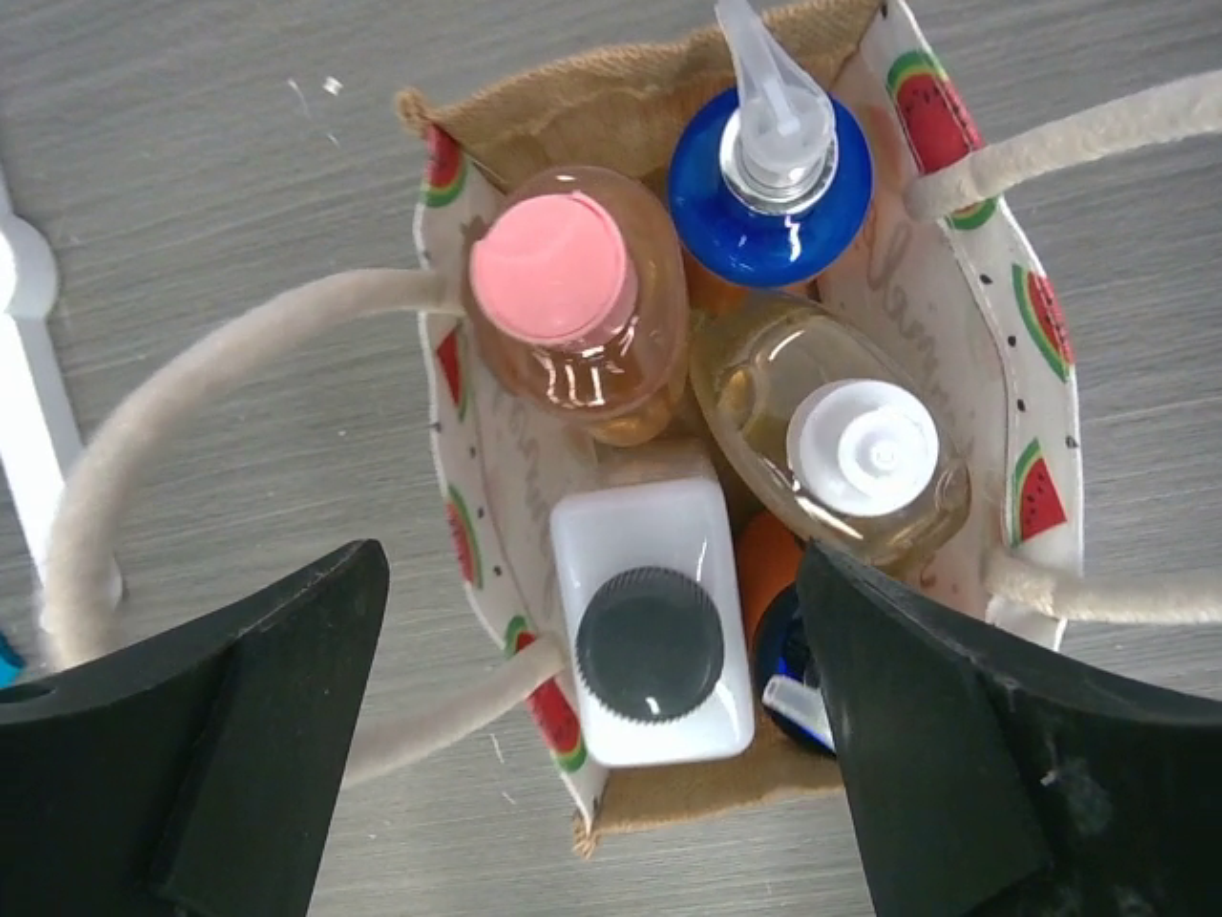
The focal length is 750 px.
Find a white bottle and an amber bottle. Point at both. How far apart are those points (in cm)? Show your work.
White bottle: at (650, 633), depth ~ 17.6 cm
Amber bottle: at (841, 449), depth ~ 15.9 cm
Offset across the image ~ 5.8 cm
Depth offset = 17.6 - 15.9 = 1.7 cm
Distance = sqrt(offset across the image**2 + depth offset**2) = sqrt(5.8**2 + 1.7**2) = 6.0 cm
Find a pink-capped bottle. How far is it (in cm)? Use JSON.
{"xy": [558, 287], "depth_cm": 14.5}
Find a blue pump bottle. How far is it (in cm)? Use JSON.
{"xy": [774, 161], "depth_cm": 16.8}
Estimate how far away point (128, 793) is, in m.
0.071
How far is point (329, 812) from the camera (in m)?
0.121
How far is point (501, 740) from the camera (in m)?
0.374
